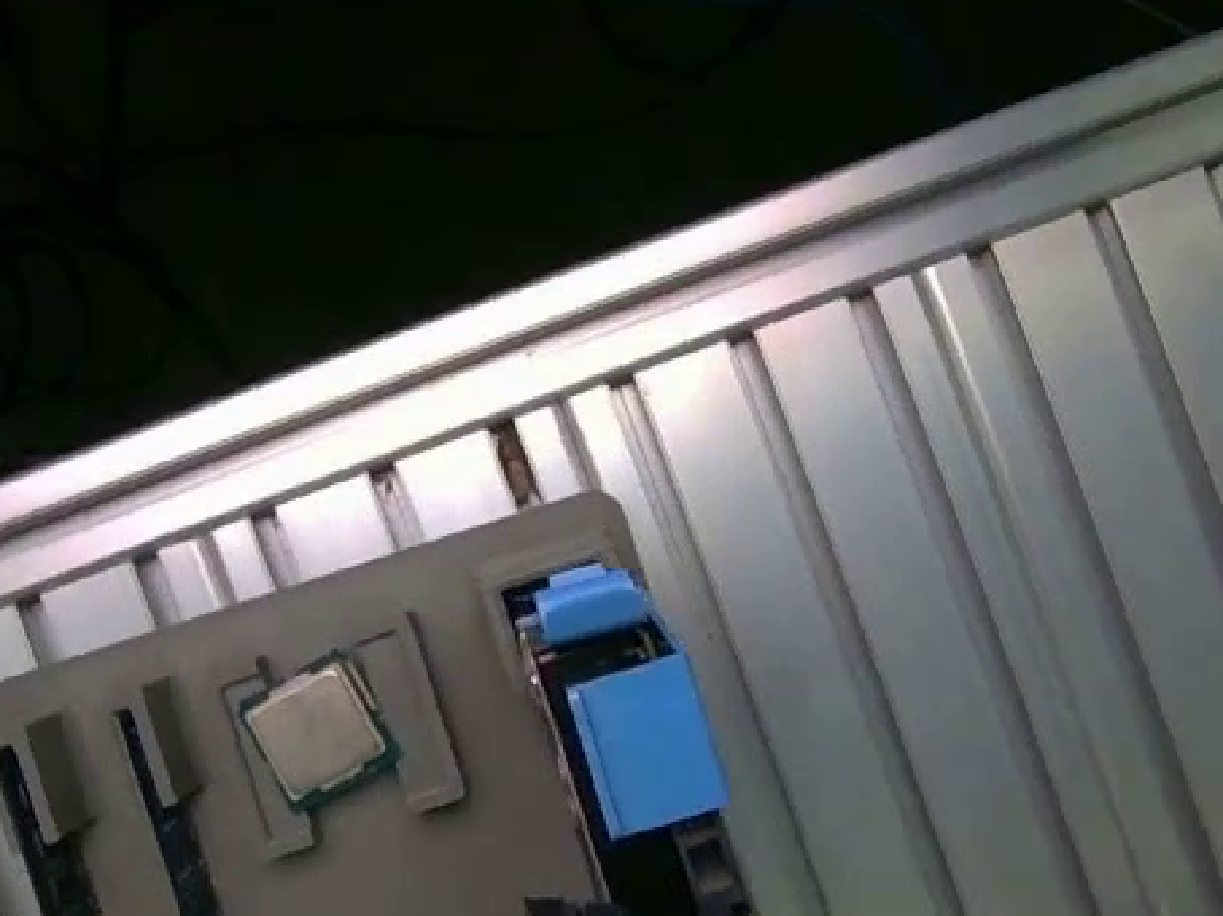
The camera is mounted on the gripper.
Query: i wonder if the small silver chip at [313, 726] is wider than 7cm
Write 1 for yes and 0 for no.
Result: 0
